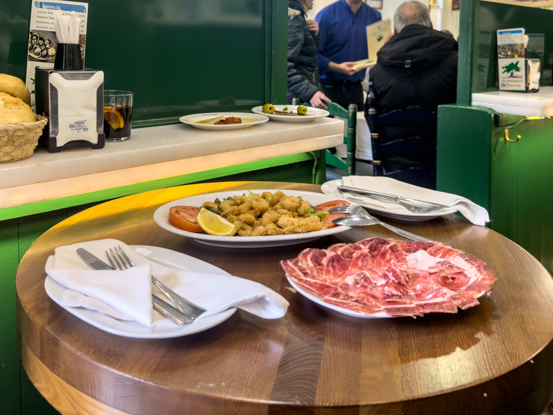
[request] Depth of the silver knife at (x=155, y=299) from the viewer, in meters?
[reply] ~0.958 m
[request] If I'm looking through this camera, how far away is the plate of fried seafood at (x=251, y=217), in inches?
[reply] ~48.1 in
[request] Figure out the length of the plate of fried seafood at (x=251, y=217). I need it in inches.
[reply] ~12.2 in
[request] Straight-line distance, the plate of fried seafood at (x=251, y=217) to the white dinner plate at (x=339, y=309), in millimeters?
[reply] ~318 mm
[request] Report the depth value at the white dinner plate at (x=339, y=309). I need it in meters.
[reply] ~0.948 m
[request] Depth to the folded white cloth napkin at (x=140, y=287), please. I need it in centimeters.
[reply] ~95.5 cm
